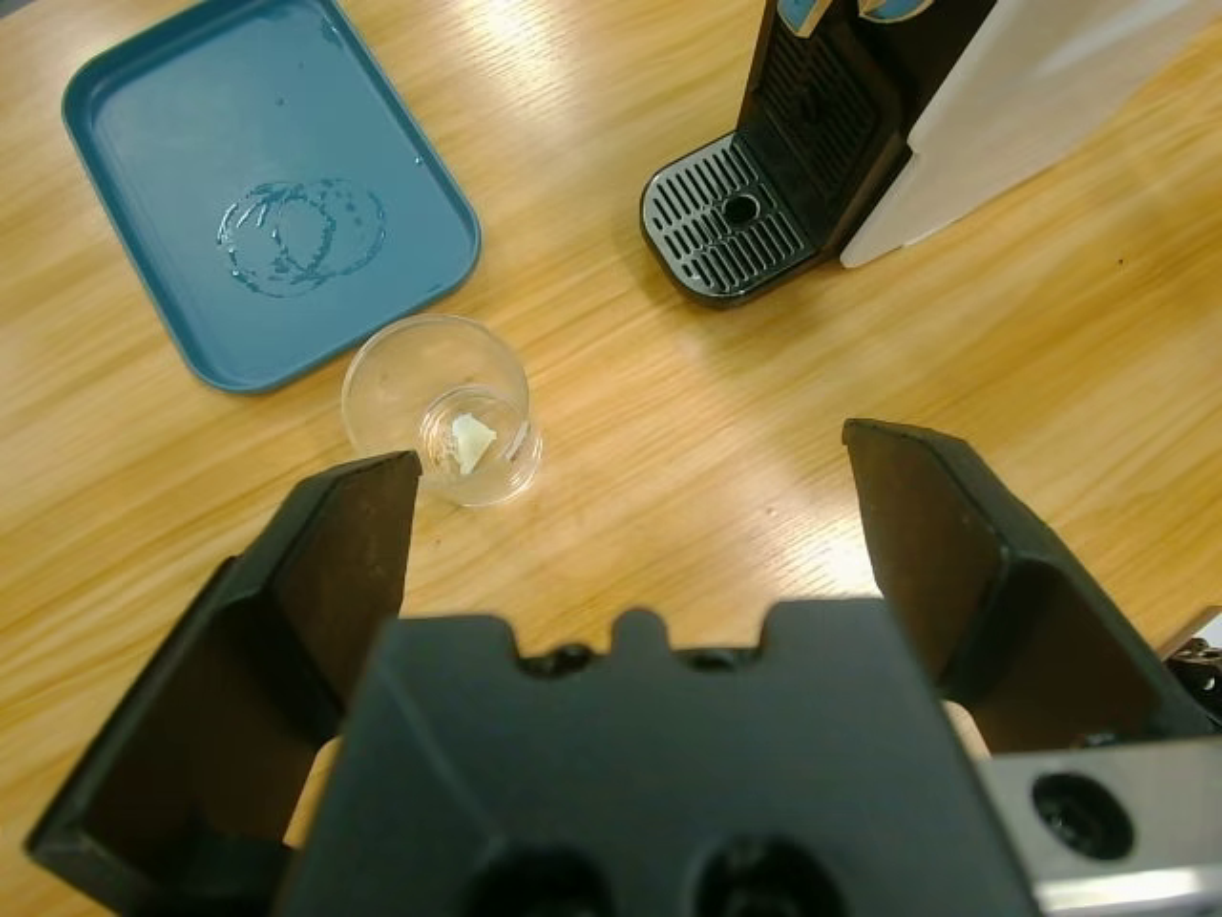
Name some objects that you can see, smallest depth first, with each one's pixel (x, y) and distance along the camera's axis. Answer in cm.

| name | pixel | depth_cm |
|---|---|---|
| black coffee machine | [865, 128] | 22.8 |
| white paper piece | [472, 438] | 30.5 |
| clear glass cup | [447, 390] | 30.8 |
| blue tray | [275, 201] | 31.7 |

